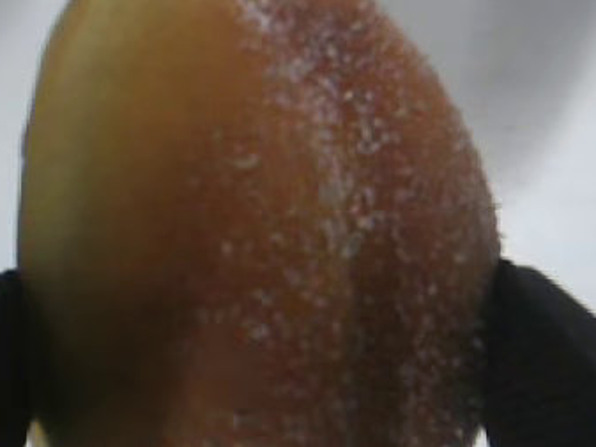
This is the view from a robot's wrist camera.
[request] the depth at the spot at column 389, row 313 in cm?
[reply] 10.1 cm
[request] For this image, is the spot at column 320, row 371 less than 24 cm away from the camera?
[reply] yes
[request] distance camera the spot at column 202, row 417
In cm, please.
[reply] 9.6 cm
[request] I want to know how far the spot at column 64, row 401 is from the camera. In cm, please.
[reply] 10.5 cm
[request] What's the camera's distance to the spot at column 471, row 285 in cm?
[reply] 11.3 cm
